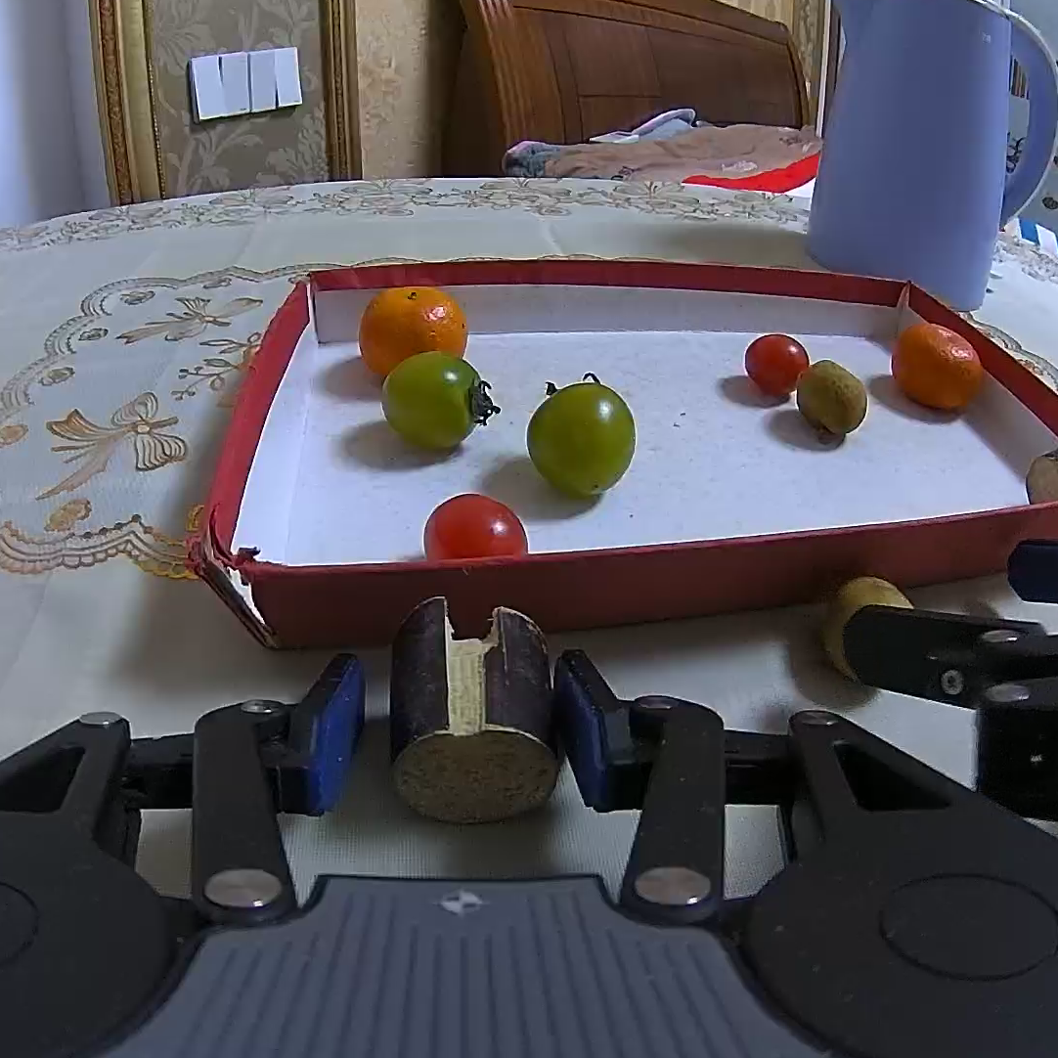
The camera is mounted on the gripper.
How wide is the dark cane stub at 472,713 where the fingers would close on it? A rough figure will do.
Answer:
about 3 cm
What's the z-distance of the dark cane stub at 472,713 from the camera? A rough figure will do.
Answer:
about 13 cm
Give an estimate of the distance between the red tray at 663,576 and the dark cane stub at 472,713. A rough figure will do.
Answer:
about 7 cm
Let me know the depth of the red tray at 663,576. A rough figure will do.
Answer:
about 17 cm
